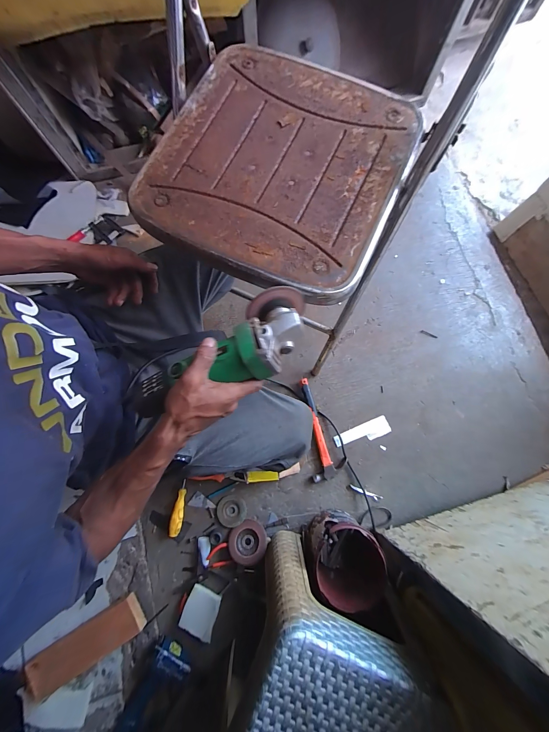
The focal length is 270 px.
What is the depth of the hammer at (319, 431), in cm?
72.2
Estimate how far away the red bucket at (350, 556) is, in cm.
59.3
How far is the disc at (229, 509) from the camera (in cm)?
69.2
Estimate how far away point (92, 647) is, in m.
0.600
